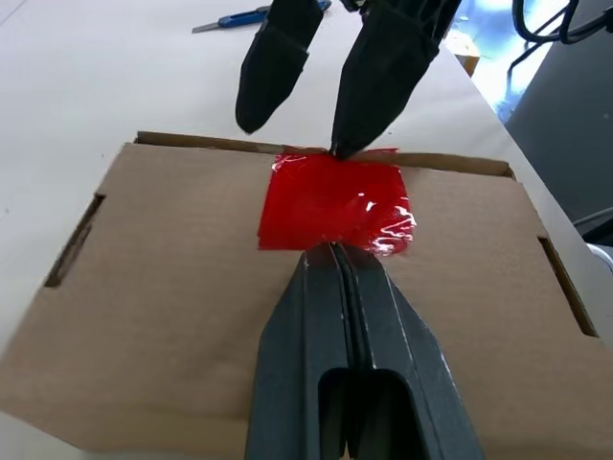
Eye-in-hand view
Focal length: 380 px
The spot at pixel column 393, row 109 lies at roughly 4.4 in from the camera.
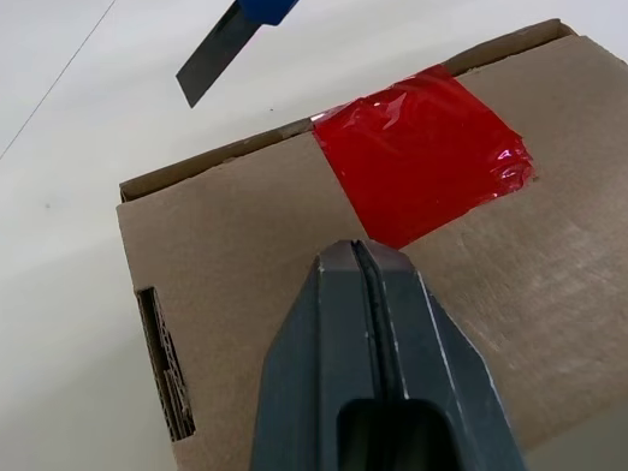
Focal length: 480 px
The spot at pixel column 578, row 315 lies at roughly 3.7 in from the camera.
